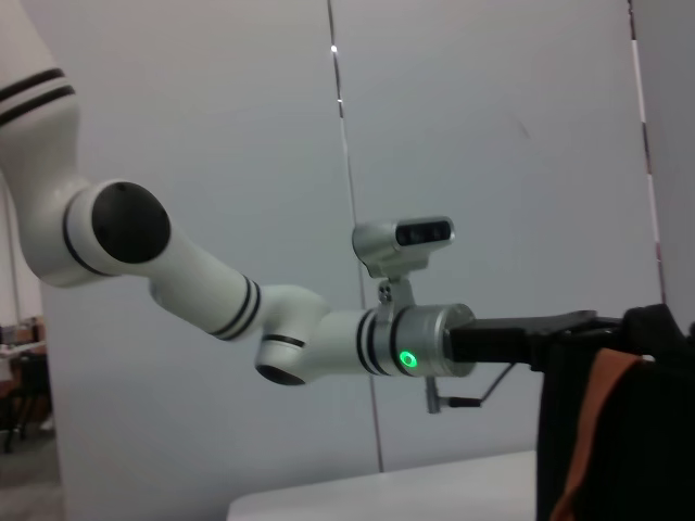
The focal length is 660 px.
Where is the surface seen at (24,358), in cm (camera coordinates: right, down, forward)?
(-184.7, 54.1, 371.4)

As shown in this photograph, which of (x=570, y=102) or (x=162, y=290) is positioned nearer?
(x=162, y=290)

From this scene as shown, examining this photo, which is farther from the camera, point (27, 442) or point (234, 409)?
point (27, 442)

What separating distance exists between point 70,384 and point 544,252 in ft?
2.054

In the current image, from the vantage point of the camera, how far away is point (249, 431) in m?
0.827

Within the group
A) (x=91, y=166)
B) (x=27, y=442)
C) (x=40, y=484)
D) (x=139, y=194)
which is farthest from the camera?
(x=27, y=442)

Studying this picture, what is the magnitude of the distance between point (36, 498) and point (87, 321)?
87.86 inches

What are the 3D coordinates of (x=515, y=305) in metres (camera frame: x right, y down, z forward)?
(0.217, 0.059, 0.892)

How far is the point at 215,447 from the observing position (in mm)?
819

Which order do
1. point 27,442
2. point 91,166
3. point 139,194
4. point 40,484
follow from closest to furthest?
point 139,194, point 91,166, point 40,484, point 27,442

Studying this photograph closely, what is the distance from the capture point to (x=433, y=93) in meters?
0.862

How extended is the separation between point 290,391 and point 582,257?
0.436 m

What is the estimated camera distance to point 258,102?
32.46 inches

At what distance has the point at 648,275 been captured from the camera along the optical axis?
927mm

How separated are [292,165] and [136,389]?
0.334 metres

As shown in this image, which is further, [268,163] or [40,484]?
[40,484]

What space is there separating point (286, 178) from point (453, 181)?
8.71 inches

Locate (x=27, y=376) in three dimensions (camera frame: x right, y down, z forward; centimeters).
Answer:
(-182.1, 63.5, 369.8)

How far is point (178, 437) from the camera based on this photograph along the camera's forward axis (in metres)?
0.811

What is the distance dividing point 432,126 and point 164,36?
35.1cm

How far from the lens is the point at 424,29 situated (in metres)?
0.858

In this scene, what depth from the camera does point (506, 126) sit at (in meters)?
0.881

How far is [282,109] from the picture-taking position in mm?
830
